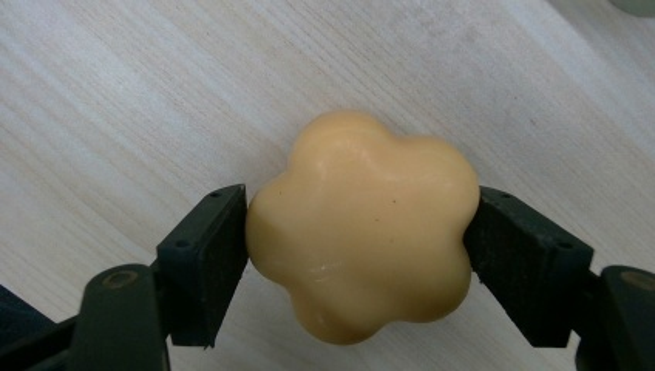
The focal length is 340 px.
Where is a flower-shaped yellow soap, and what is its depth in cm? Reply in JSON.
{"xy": [360, 217], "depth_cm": 7.0}
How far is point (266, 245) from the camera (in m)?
0.076
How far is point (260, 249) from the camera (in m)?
0.077
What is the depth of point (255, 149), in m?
0.117
